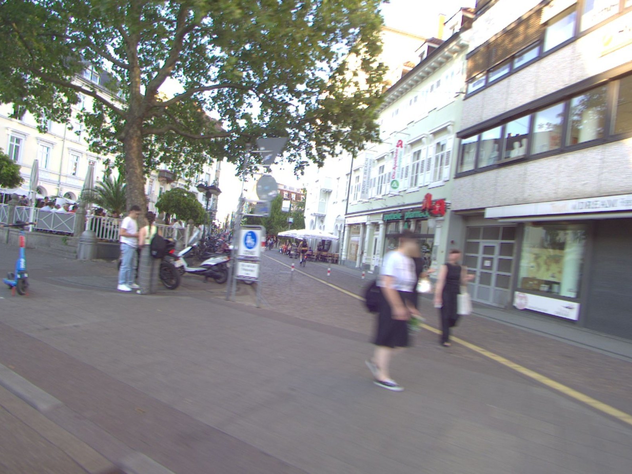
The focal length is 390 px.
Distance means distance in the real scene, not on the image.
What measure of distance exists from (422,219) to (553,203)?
9259 mm

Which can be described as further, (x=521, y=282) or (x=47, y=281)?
(x=521, y=282)

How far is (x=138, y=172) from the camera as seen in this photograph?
12.8 meters

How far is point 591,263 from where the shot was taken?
437 inches

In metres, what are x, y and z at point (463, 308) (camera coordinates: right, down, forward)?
(2.56, 1.20, 6.80)

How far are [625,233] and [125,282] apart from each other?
12399mm

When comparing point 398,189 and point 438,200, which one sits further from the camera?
point 398,189

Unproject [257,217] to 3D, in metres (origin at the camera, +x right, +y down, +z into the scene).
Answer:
(-11.67, -3.77, 77.57)

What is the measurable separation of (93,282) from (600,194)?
12.9 m

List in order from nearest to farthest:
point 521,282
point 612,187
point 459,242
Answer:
point 612,187 < point 521,282 < point 459,242

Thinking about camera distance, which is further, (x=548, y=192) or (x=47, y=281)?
(x=548, y=192)

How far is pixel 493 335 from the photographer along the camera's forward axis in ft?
27.3

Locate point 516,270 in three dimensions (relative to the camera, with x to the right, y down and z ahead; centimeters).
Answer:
(696, 113, 1362)

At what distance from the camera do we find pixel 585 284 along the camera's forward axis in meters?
11.2

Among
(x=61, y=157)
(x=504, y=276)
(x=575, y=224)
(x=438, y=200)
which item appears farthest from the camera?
(x=61, y=157)

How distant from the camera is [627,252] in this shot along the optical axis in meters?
10.3

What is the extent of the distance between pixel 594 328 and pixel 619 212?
3.33 meters

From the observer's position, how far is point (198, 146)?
19.1m

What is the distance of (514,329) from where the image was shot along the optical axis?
32.3 feet

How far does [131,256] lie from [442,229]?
14251 mm

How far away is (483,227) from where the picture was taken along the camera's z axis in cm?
1613

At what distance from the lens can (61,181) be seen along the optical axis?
41.4m

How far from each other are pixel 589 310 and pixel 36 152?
4594cm
